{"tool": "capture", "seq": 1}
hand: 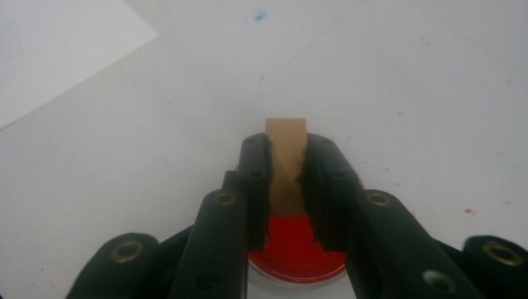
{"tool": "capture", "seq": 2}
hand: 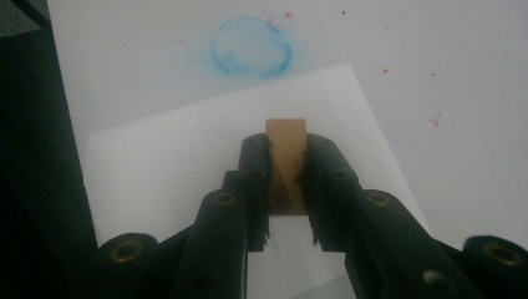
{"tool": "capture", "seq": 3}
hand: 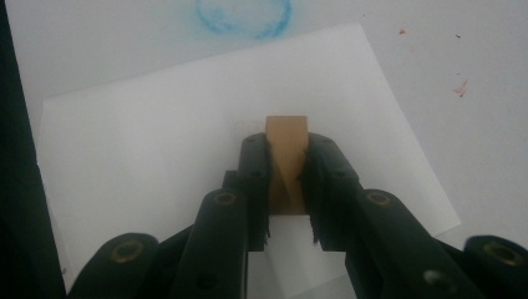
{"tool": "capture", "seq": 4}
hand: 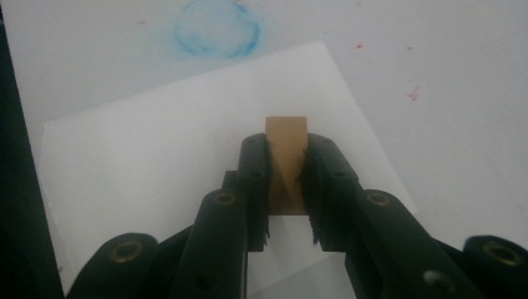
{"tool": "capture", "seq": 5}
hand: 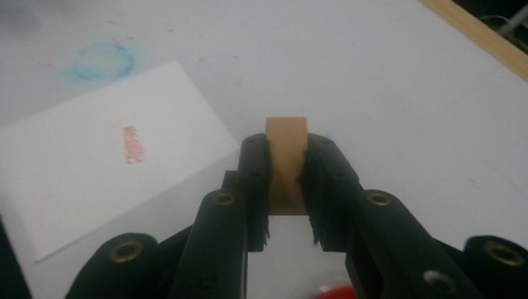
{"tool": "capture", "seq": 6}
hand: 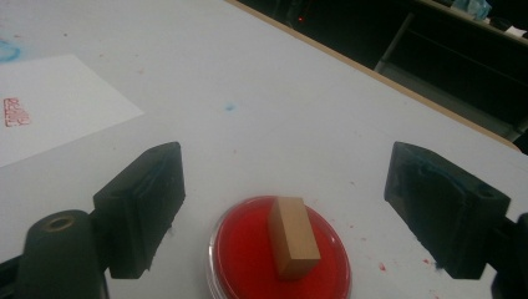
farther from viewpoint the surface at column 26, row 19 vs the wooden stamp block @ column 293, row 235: surface at column 26, row 19
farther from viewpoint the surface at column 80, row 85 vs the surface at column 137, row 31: surface at column 137, row 31
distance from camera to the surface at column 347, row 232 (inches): 7.5
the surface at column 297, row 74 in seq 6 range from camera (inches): 14.1
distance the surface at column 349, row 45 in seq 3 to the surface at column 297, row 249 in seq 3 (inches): 4.0
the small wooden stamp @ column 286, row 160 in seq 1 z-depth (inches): 4.0
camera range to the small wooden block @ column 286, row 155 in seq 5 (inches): 4.0
